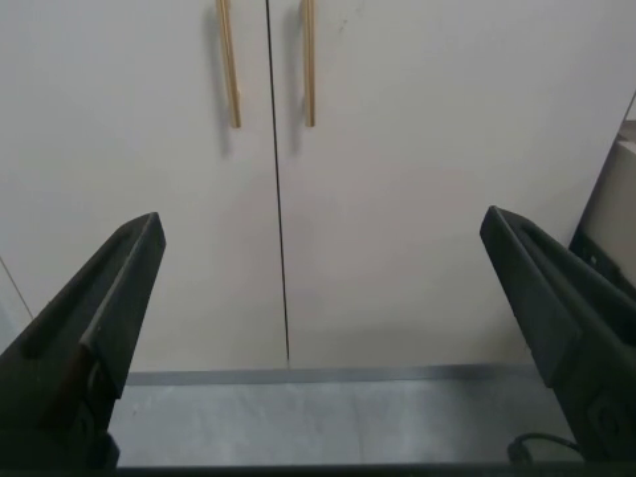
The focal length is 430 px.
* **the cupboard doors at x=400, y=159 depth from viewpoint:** 52 cm
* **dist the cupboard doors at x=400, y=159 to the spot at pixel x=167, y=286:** 37 cm
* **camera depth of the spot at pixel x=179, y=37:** 42 cm
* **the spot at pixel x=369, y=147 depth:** 51 cm
